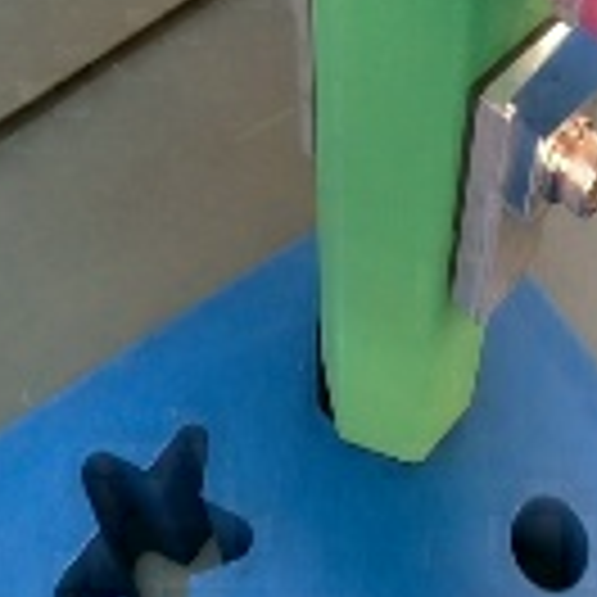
Comparing the spot at [124, 341] and the spot at [382, 74], the smaller distance from the camera belongs to the spot at [382, 74].
The estimated distance from the spot at [124, 341] to the spot at [42, 156] is 8.5 centimetres.
From where the picture was taken, the spot at [468, 377] is about 17.2 centimetres away.
In this image, the depth of the spot at [196, 450] is roughly 19.2 centimetres.
In this image, the depth of the spot at [42, 156] is roughly 30.8 centimetres.
The estimated distance from the spot at [101, 477] to the spot at [382, 74] is 11.0 centimetres.
